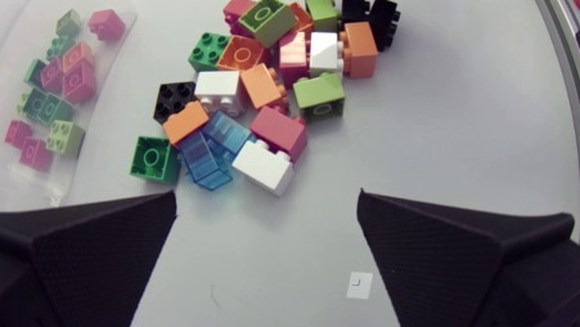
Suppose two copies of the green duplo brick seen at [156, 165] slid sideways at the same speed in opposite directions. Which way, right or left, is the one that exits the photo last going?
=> Right
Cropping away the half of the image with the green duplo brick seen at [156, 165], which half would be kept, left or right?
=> Right
